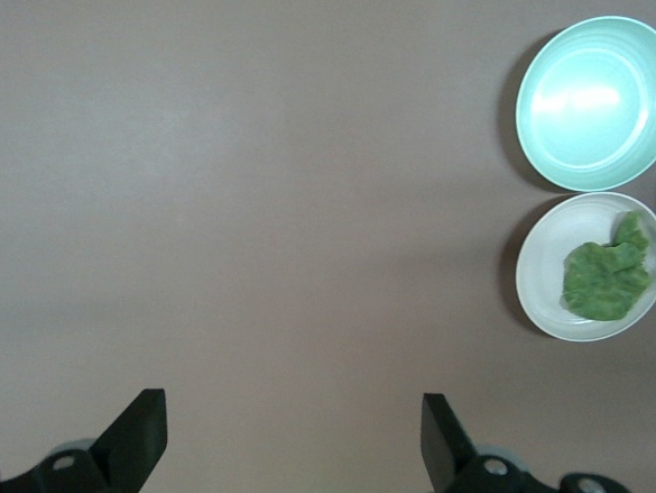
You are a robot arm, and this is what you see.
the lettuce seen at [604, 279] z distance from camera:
57.1 centimetres
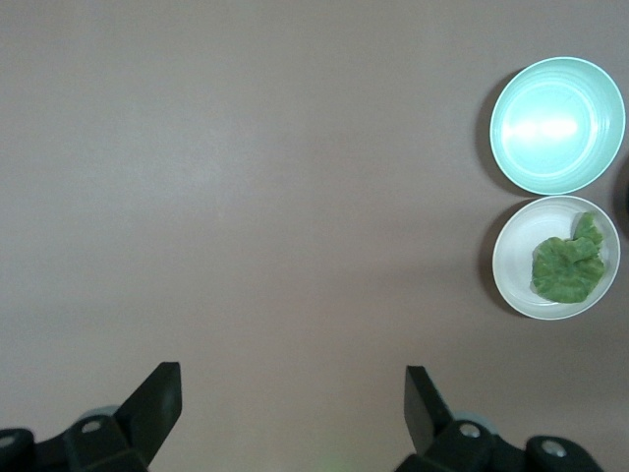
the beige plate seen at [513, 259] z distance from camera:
61.1 centimetres
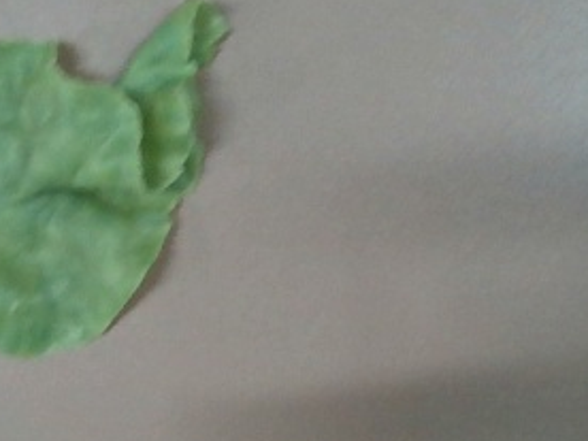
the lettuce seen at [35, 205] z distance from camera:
30.0 centimetres
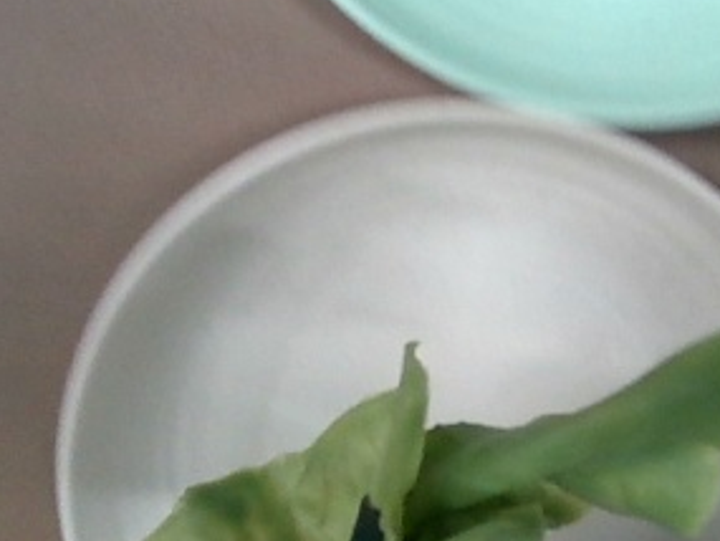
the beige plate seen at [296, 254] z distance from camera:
25.6 centimetres
